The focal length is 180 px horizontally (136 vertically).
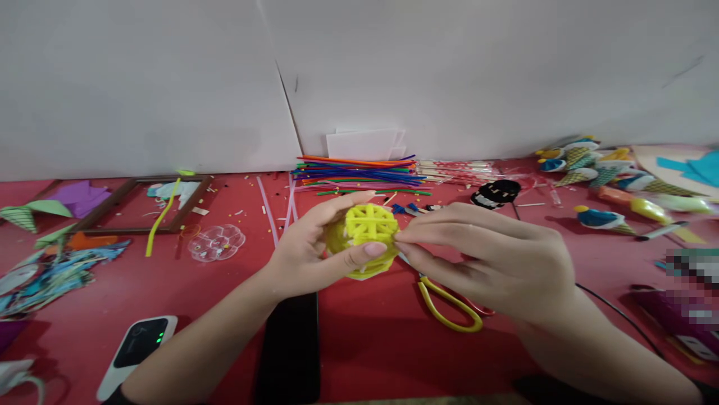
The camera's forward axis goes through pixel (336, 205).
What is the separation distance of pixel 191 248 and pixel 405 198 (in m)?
0.486

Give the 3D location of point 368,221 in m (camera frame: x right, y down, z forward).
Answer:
(0.026, 0.017, 0.145)

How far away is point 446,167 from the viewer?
0.501 meters

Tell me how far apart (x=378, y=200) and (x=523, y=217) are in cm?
33.7

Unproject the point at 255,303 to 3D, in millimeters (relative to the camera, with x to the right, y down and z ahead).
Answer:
(-72, 114, 155)

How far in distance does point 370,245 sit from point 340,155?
39.7 cm

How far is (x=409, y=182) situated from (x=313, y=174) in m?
0.259

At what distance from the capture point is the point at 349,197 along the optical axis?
15.3 centimetres

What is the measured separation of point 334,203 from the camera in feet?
0.497

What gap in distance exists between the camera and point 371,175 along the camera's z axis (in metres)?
0.461

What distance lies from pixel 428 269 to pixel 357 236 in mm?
57

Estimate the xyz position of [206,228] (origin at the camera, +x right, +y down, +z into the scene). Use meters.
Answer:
(-0.292, 0.068, 0.393)

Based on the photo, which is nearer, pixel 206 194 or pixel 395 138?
pixel 395 138

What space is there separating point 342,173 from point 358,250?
373mm

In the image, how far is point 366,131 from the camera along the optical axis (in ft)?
1.361

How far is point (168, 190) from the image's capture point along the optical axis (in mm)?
477

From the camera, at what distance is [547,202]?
43.1cm

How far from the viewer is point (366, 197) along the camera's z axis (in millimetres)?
155

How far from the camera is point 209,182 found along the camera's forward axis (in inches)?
19.50
